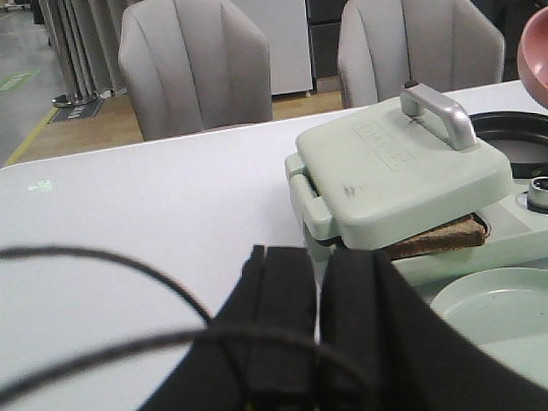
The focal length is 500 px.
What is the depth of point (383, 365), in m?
0.083
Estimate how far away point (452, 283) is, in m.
0.455
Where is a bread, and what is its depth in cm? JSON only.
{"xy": [464, 232], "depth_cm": 43.5}
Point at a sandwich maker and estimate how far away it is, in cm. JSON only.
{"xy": [380, 175], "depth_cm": 47.6}
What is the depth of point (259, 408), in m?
0.073
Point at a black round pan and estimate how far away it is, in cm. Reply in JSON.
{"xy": [534, 139], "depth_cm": 65.3}
